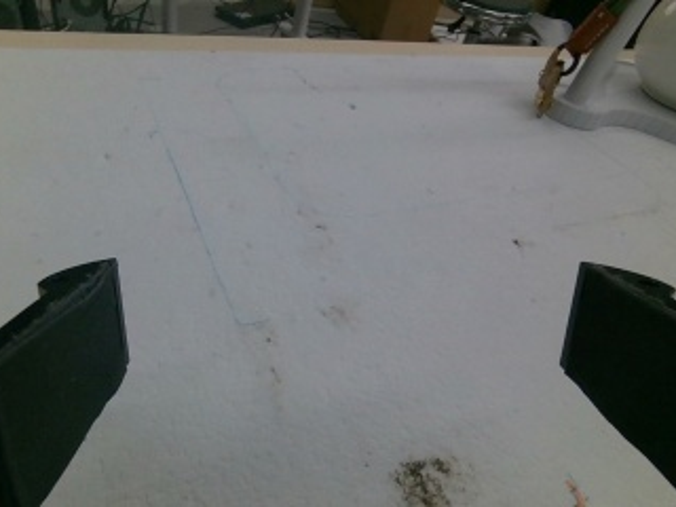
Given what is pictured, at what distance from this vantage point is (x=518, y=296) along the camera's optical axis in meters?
0.241

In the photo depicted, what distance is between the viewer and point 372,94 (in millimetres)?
369

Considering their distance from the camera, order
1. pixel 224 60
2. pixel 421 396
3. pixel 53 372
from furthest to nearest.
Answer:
pixel 224 60
pixel 421 396
pixel 53 372

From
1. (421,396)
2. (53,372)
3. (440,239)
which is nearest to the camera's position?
(53,372)

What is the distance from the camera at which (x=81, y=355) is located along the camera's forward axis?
0.066 meters

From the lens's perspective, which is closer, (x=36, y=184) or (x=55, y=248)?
(x=55, y=248)

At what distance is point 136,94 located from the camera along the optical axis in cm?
28.9

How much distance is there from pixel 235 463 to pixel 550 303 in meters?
0.176

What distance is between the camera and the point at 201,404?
0.159 meters

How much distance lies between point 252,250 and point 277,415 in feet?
0.271

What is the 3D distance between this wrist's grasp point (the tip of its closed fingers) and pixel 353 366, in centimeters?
8.2

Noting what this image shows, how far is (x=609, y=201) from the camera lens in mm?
333

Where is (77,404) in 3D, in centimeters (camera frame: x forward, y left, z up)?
(6.5, 3.9, -2.3)

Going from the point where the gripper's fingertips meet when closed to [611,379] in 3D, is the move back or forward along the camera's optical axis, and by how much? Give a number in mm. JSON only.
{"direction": "back", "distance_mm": 30}

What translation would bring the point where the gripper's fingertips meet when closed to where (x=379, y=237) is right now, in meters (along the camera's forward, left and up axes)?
(0.132, -0.022, 0.016)

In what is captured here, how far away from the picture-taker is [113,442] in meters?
0.143

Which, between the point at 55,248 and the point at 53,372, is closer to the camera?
the point at 53,372

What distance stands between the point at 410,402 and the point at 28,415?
14.9 cm

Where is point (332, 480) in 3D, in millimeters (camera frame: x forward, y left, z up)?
(153, 2, -76)

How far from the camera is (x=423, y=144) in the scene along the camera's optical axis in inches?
12.94

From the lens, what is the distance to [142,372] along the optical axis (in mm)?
161

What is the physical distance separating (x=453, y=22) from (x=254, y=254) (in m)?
2.180

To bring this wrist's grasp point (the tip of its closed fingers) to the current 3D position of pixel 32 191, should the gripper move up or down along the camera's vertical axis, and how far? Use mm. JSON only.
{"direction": "up", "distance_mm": 38}

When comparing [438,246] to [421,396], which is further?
[438,246]

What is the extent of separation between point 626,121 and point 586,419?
0.343 meters

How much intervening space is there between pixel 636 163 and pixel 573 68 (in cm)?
9.4

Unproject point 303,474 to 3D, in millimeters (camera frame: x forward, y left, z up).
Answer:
(152, 12, -74)
